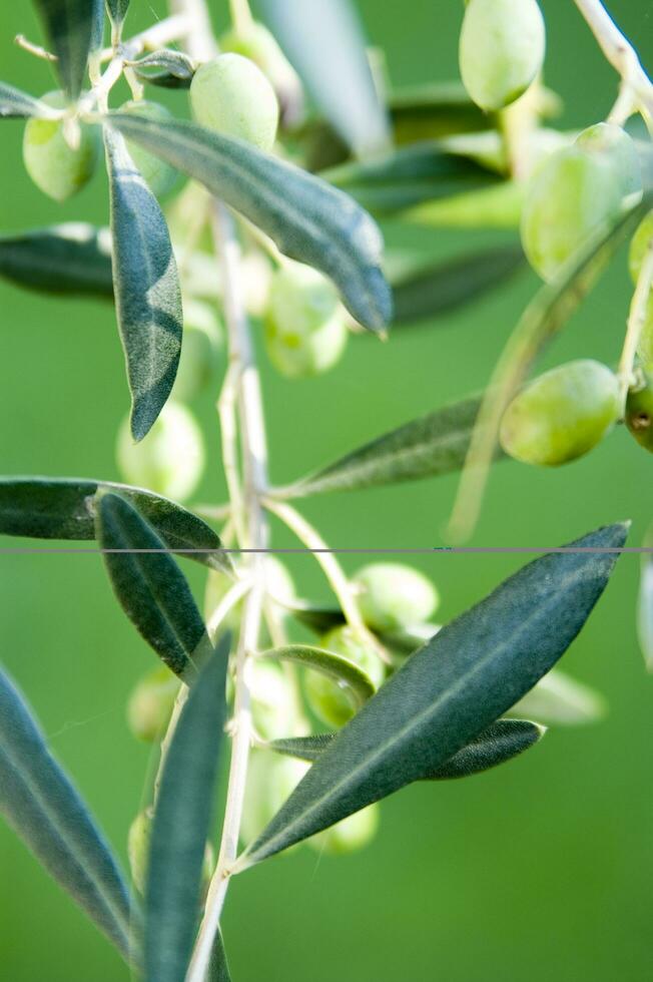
Query: The olive leaf at <450, 689>: how wide?
Result: 14 mm
Query: Guess how far the unripe green olive at <567, 206> is from the lens.
1) 657 mm 2) 389 mm 3) 136 mm 4) 230 mm
Result: 4
Query: Tell me the actual length of the olive leaf at <450, 689>.
1) 71 mm 2) 47 mm 3) 157 mm 4) 105 mm
Result: 1
Query: the depth at the olive leaf at <450, 689>?
1) 711 mm 2) 417 mm 3) 245 mm 4) 1210 mm
Result: 3
